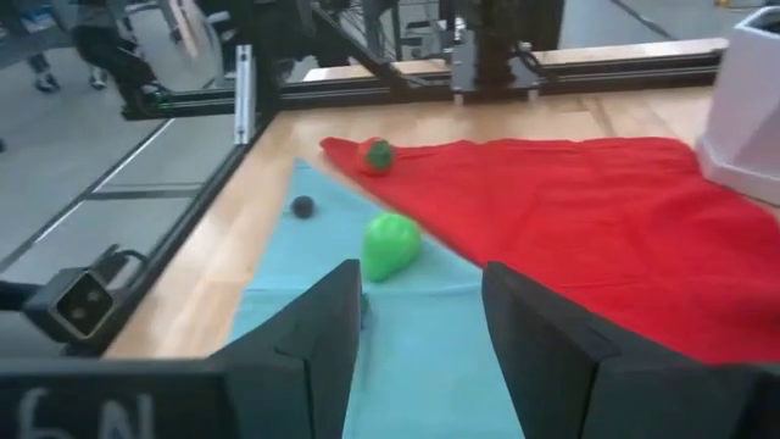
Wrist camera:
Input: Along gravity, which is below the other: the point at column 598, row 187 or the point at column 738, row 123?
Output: The point at column 598, row 187
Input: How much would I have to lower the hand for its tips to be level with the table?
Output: About 17.7 cm
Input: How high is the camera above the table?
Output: About 26.2 cm
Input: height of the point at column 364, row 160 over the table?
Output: About 3.0 cm
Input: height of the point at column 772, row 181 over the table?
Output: About 2.3 cm
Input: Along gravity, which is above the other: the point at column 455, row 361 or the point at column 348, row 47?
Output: The point at column 348, row 47
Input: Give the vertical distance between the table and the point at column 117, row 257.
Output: About 3.3 cm
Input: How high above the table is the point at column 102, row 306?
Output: About 2.5 cm
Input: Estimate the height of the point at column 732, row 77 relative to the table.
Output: About 9.7 cm
